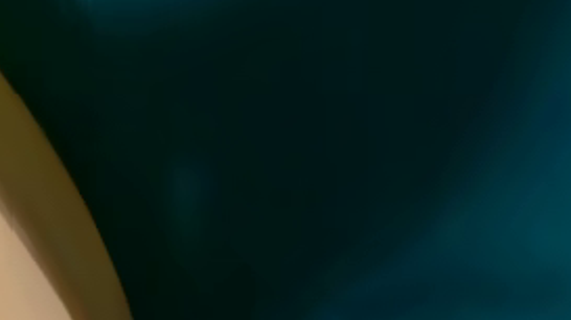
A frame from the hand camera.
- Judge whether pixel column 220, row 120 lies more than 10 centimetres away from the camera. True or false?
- False.
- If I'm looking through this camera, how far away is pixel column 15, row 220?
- 6.9 centimetres.
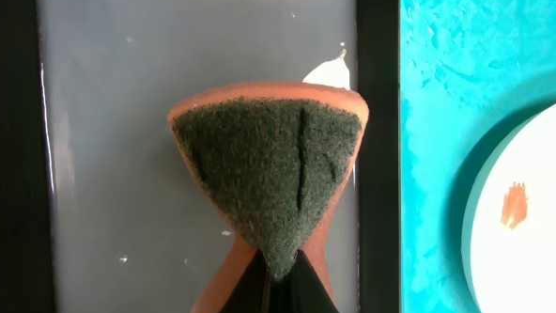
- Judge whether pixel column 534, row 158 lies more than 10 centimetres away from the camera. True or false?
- True.
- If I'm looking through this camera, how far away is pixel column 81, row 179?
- 16.4 centimetres.
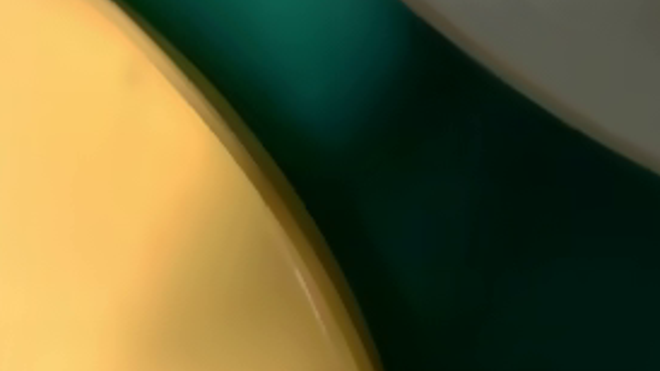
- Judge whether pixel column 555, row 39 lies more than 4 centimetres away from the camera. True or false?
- True.
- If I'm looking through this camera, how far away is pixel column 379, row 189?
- 9.9 centimetres.
